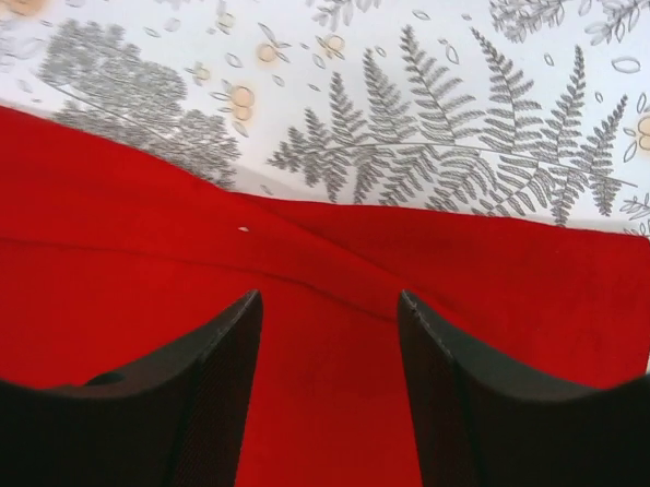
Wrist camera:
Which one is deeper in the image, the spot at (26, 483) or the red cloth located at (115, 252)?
The red cloth located at (115, 252)
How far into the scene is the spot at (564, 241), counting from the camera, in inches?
7.3 in
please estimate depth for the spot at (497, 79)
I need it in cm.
18.4 cm
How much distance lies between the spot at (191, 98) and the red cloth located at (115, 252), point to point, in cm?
9.4 cm
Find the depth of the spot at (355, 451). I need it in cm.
22.0 cm
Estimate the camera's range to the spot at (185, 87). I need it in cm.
22.1 cm
